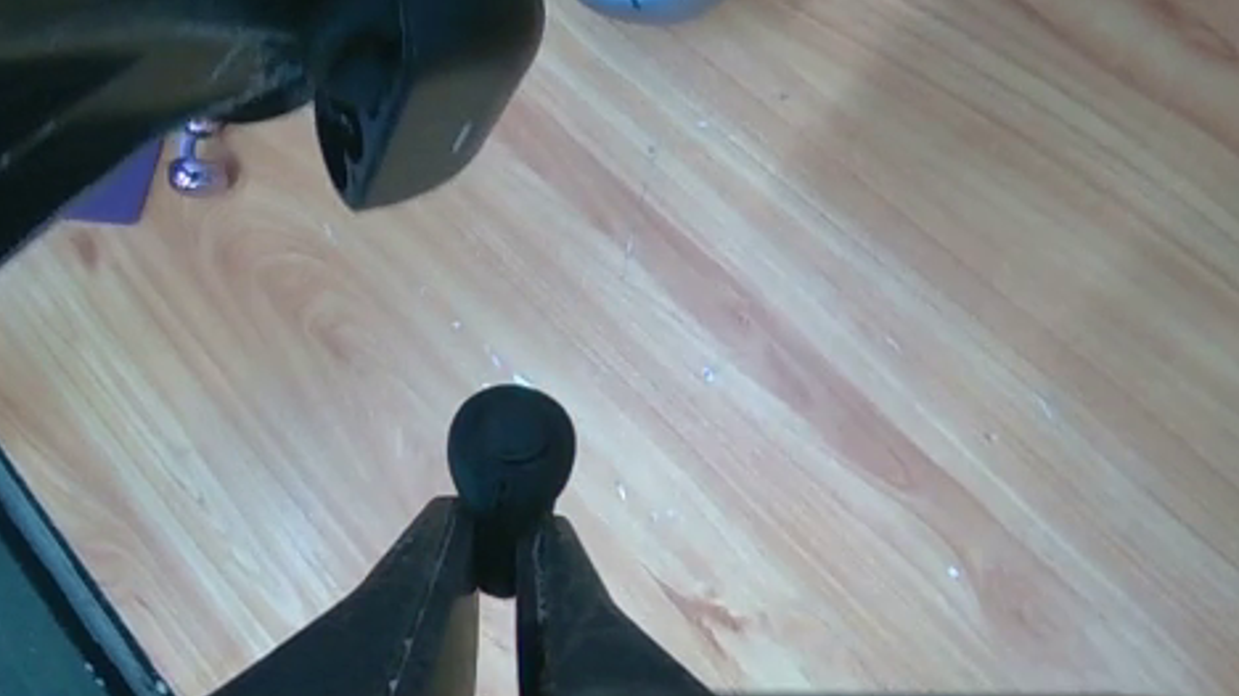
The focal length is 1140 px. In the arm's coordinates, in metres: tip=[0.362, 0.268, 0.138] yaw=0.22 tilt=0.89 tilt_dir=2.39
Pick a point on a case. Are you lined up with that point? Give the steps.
Case: at (427, 54)
Where the gripper would land if lowered straight down: (841, 387)
Offset right in the picture ≈ -0.016 m
Offset up in the picture ≈ 0.061 m
Picture right, in the arm's axes = (cos(yaw), sin(yaw)) = (cos(0.22), sin(0.22)) = (0.976, 0.218)
Picture up, in the arm's axes = (-sin(yaw), cos(yaw)) = (-0.218, 0.976)
Move = offset right × picture right + offset up × picture up = -0.016 × (0.976, 0.218) + 0.061 × (-0.218, 0.976) = (-0.029, 0.056) m
New position = tip + move = (0.362, 0.268) + (-0.029, 0.056) = (0.333, 0.324) m
Distance to move = √((-0.029)² + 0.056²) = 0.063 m
Lined up (within 0.02 m)? 0.063 ≥ 0.02, so no
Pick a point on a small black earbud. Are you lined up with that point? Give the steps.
Small black earbud: at (512, 453)
Where the gripper would land if lowered straight down: (841, 387)
Offset right in the picture ≈ 0.009 m (measured in the arm's xy plane; from this camera angle, the point appears left of the landing spot)
Offset up in the picture ≈ 0.012 m (measured in the arm's xy plane; from this camera angle, the point appears below the landing spot)
Picture right, in the arm's axes = (cos(yaw), sin(yaw)) = (cos(0.22), sin(0.22)) = (0.976, 0.218)
Picture up, in the arm's axes = (-sin(yaw), cos(yaw)) = (-0.218, 0.976)
Move = offset right × picture right + offset up × picture up = 0.009 × (0.976, 0.218) + 0.012 × (-0.218, 0.976) = (0.006, 0.014) m
New position = tip + move = (0.362, 0.268) + (0.006, 0.014) = (0.368, 0.282) m
Distance to move = √(0.006² + 0.014²) = 0.015 m
Lined up (within 0.02 m)? 0.015 < 0.02, so yes
